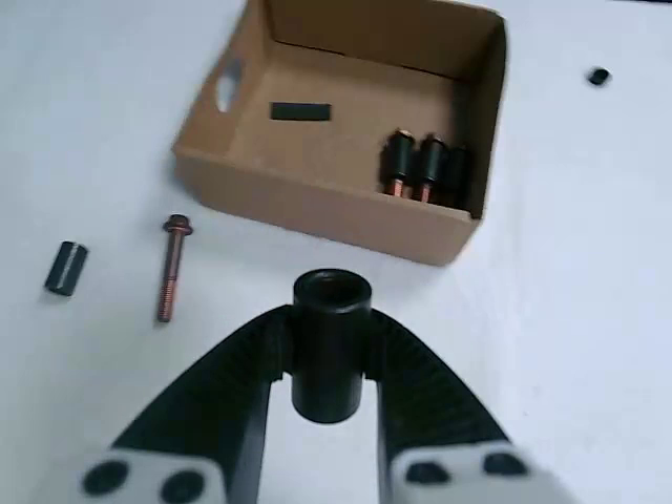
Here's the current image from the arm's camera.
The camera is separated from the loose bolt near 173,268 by 31.6 cm.
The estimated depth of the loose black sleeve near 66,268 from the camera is 31.1 cm.
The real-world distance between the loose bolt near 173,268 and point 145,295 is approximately 2.6 cm.
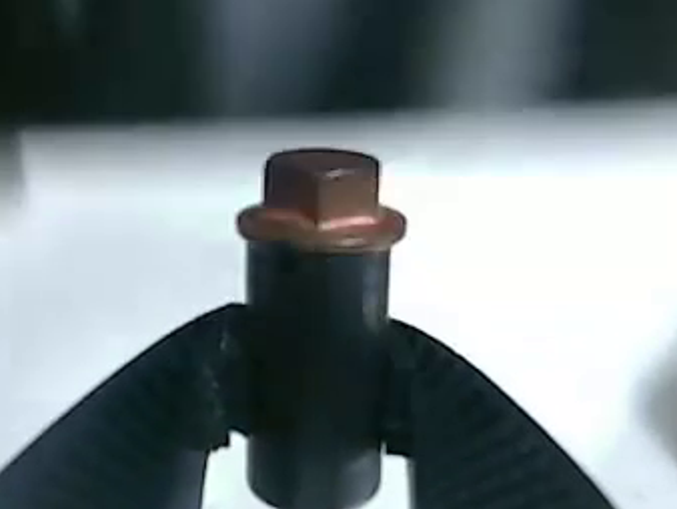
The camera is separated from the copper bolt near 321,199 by 12.4 cm.
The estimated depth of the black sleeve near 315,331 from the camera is 12.8 cm.
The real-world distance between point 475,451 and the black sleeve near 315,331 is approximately 3.1 cm.
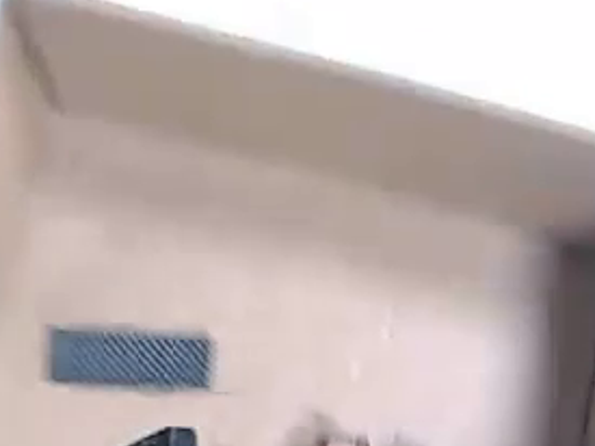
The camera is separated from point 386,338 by 29.9 cm.
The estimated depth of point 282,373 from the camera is 29.4 cm.
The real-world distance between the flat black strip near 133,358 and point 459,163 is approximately 11.3 cm.
